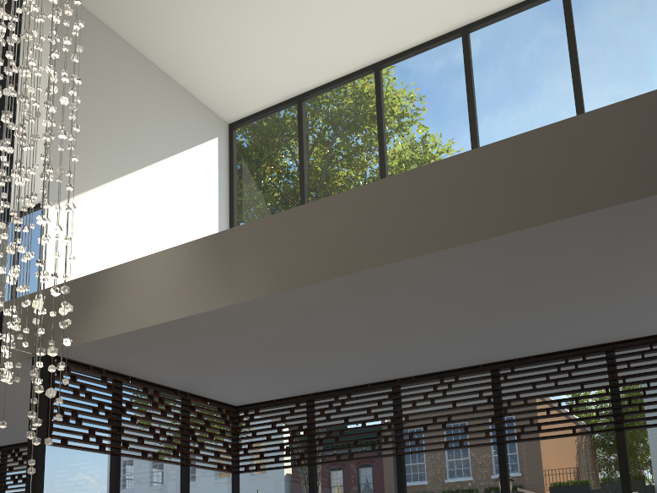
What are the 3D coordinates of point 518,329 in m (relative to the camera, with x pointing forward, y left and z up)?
(5.03, -1.30, -0.57)

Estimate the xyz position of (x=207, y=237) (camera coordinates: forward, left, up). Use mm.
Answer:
(4668, 763, 51)

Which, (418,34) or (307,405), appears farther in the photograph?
(418,34)

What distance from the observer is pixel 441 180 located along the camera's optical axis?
3952mm

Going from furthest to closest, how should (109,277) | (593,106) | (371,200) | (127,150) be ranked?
(127,150) → (593,106) → (109,277) → (371,200)

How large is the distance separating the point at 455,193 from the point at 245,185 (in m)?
4.31

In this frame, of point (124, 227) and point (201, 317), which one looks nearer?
point (201, 317)

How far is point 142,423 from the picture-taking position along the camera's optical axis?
19.2 feet

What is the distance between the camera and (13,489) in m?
4.62

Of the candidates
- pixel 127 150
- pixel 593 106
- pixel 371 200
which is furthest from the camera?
pixel 127 150

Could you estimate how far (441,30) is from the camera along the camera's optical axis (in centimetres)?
718

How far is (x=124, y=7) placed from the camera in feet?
22.0

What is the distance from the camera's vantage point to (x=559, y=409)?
5411 mm

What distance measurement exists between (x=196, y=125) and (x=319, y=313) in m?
3.76

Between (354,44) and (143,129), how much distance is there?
2091mm

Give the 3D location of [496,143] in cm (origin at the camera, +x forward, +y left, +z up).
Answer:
(387, -84, 50)

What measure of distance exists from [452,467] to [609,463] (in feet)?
3.90

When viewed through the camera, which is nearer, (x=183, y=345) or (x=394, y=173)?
(x=183, y=345)

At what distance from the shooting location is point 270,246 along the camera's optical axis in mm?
4382

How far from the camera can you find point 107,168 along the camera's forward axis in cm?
637

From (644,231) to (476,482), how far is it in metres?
2.68

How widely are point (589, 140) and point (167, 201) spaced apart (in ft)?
14.2

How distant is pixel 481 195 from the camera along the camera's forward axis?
380 cm
